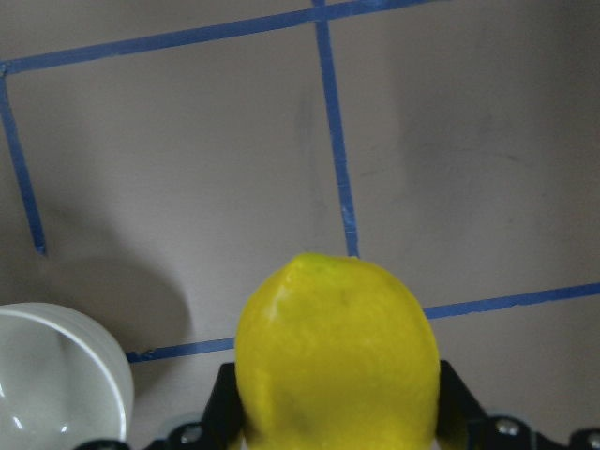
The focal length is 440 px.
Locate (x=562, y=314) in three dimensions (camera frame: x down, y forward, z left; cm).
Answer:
(7.2, 35.4, -21.3)

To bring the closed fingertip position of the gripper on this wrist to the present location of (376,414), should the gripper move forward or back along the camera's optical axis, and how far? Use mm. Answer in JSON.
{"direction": "back", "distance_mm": 26}

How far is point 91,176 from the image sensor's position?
333 millimetres

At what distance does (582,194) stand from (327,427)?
303mm

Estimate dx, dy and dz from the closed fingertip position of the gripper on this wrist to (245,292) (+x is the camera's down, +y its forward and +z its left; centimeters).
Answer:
(-0.4, 19.1, 5.7)

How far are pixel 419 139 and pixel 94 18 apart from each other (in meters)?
0.25

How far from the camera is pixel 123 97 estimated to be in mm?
321

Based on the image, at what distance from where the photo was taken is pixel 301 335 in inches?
5.35

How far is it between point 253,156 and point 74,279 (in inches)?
6.96

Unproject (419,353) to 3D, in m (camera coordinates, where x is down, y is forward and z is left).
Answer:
(0.041, 0.140, -0.038)

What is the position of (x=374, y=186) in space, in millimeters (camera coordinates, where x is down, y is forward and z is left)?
(-31, 334, -56)

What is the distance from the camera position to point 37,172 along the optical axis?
1.093ft

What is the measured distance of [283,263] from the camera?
0.35m

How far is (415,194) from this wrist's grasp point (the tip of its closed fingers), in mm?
208

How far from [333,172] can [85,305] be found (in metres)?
0.23

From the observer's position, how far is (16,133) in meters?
0.33

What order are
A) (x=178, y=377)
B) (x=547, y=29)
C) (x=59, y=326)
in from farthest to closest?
1. (x=178, y=377)
2. (x=547, y=29)
3. (x=59, y=326)

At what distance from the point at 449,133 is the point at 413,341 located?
226 mm

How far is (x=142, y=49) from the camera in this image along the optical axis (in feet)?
1.03

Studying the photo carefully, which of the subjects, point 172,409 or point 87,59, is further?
point 172,409

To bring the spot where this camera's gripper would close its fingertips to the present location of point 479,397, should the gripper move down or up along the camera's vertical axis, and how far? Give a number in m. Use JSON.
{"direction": "down", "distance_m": 0.088}

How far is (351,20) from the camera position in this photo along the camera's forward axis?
310 millimetres

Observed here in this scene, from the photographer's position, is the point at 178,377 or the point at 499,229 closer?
the point at 499,229

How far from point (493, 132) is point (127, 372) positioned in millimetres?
321

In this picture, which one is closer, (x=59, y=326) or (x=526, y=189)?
(x=59, y=326)

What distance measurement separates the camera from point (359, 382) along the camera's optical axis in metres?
0.13

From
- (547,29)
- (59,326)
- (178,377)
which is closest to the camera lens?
(59,326)
